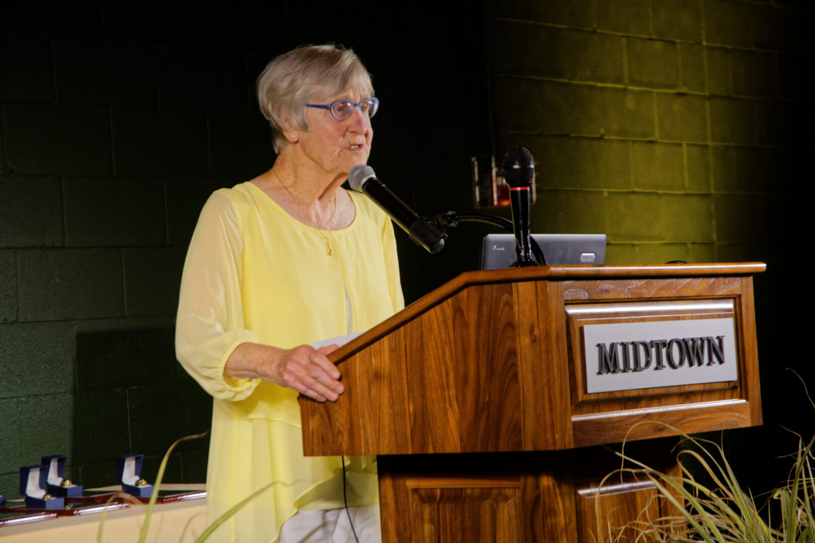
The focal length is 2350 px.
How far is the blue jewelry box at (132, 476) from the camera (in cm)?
504.9
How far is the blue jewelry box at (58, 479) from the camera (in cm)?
494.4
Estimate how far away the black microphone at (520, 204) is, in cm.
403.4
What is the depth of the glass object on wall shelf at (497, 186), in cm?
600.6
